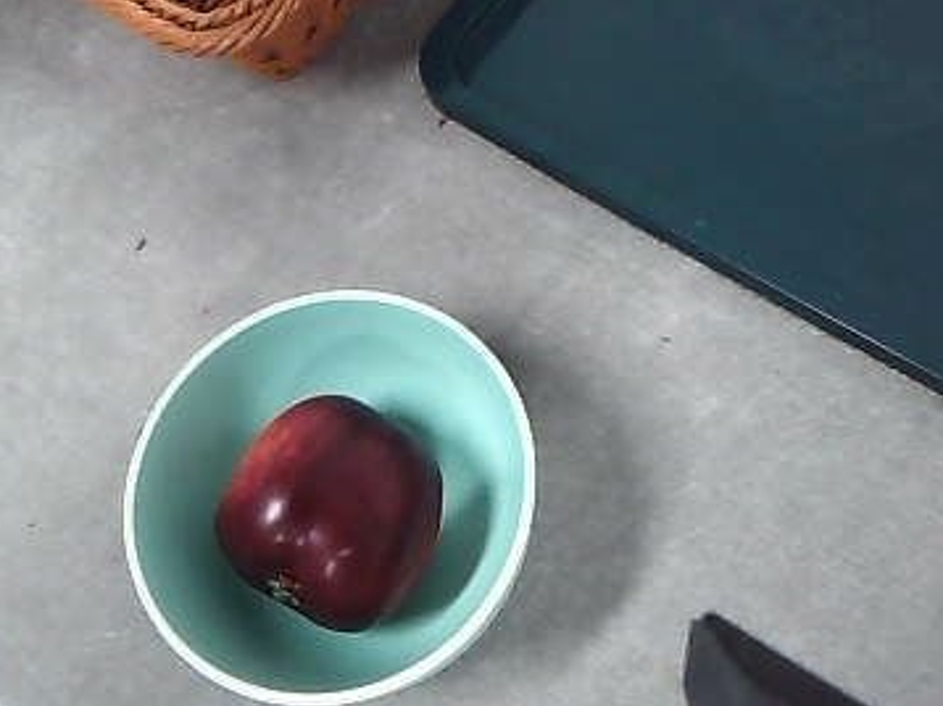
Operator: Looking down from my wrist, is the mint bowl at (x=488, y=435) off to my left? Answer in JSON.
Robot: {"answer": false}
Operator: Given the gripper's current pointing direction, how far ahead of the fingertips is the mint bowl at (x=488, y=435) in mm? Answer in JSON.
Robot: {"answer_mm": 223}
